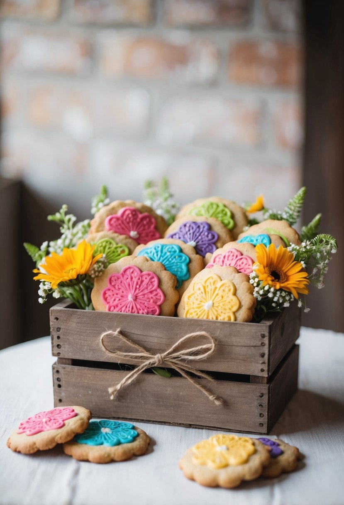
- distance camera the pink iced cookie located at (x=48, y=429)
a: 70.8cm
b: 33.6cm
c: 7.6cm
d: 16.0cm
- a: 70.8cm
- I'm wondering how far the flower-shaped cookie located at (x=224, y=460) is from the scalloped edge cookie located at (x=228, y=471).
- 1.2cm
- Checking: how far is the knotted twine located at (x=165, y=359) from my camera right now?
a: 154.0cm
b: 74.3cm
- b: 74.3cm
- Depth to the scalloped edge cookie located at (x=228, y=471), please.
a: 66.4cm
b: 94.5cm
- a: 66.4cm
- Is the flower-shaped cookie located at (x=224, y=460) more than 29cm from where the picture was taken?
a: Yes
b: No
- a: Yes
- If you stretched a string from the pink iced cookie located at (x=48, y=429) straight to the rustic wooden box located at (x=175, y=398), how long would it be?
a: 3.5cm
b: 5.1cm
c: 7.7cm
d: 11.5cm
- d: 11.5cm
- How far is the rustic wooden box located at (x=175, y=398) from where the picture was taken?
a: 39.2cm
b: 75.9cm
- b: 75.9cm
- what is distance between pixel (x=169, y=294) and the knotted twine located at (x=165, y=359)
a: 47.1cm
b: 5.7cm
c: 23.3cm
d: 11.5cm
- b: 5.7cm
